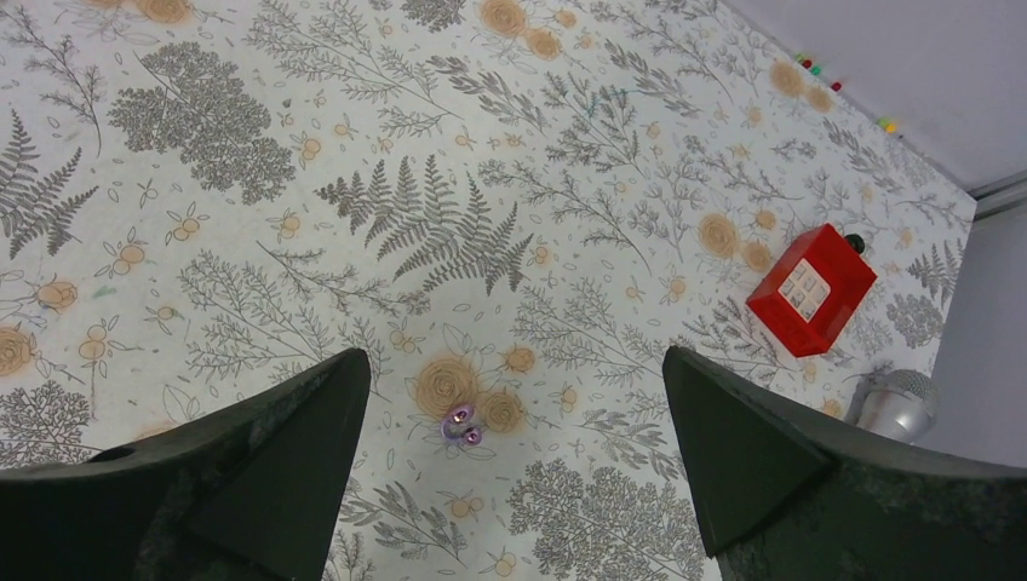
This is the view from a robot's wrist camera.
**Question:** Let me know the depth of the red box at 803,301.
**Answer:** Approximately 45.5 centimetres

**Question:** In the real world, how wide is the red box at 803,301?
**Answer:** Approximately 7.2 centimetres

